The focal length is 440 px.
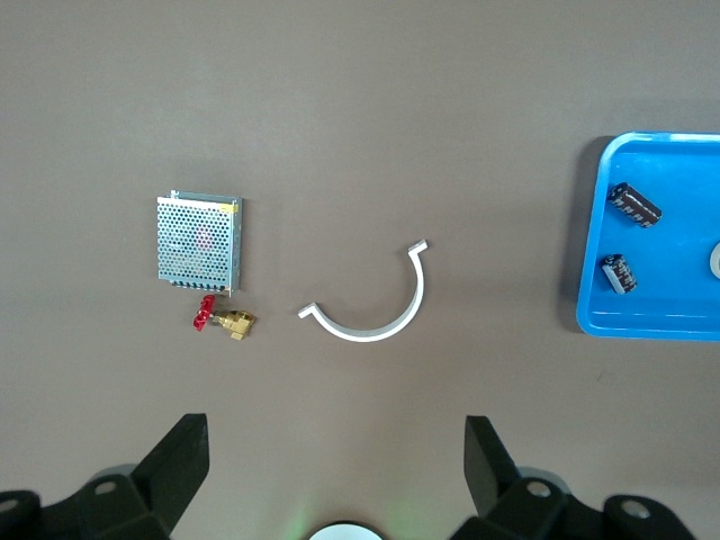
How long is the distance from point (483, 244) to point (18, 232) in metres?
0.647

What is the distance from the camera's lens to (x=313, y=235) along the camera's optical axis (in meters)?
0.594

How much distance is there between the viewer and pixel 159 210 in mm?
555

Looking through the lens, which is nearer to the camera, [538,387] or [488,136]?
[488,136]

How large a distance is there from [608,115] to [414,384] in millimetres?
441

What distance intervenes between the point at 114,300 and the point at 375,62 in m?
0.490

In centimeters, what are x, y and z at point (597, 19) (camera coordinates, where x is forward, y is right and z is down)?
(51.7, 28.1, -30.5)

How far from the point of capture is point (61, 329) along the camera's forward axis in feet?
2.105

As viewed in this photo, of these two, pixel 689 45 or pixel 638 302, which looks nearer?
pixel 689 45

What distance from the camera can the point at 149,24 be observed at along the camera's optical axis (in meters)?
0.536

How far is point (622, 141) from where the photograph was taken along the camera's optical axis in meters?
0.520

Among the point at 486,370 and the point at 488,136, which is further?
the point at 486,370

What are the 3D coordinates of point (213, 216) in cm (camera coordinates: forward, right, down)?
(55.5, -19.2, -7.4)

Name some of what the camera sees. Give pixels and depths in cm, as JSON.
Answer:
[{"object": "tray", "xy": [664, 315], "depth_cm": 60.3}]

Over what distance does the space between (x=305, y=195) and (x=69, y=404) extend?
0.499m

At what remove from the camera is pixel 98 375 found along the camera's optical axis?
2.161ft

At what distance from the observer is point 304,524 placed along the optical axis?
28.06 inches

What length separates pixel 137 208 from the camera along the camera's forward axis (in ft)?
1.948
